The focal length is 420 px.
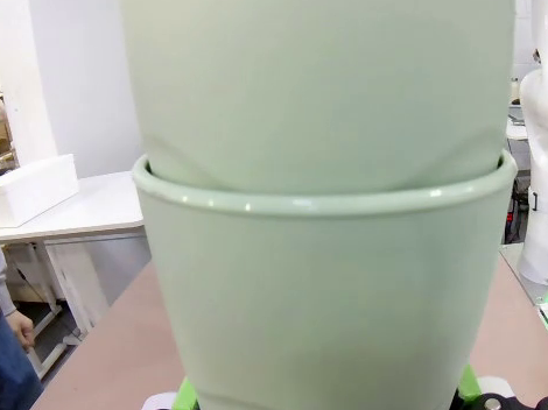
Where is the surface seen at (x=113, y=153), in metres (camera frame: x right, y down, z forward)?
(-0.896, -0.299, 2.238)

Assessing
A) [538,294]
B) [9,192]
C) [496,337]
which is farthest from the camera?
[9,192]

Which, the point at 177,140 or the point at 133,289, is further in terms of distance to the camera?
the point at 133,289

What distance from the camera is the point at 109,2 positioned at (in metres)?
2.225

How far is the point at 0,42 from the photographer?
1.620 meters

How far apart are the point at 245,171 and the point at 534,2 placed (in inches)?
29.09

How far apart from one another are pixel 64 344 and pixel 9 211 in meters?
1.216

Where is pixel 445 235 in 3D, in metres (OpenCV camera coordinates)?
(0.027, 0.005, 0.062)

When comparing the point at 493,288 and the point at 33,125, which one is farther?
the point at 33,125

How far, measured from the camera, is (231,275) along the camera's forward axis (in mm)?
68

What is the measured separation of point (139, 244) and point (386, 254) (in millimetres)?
2503

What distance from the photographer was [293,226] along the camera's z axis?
0.200 ft

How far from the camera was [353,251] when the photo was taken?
0.062 m

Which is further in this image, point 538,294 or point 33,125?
point 33,125

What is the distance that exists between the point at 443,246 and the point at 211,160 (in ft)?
0.128

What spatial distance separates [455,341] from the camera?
0.077 metres

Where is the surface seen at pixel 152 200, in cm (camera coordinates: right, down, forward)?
(-2.1, -0.1, 7.1)

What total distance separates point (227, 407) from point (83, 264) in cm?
213.9

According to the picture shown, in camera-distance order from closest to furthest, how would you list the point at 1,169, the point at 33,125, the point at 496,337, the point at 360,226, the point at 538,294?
the point at 360,226
the point at 496,337
the point at 538,294
the point at 33,125
the point at 1,169

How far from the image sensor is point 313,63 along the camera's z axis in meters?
0.054

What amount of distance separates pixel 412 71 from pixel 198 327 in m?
0.059

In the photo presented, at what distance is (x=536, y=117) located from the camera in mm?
626

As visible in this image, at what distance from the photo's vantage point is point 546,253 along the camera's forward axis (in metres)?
0.666
